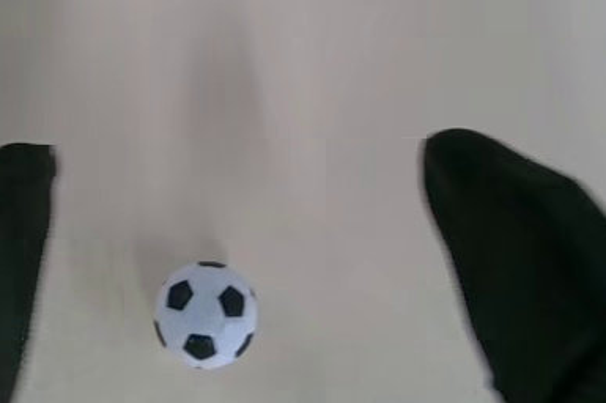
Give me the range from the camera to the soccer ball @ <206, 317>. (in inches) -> 5.4 in
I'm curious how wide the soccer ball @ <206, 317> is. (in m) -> 0.023 m
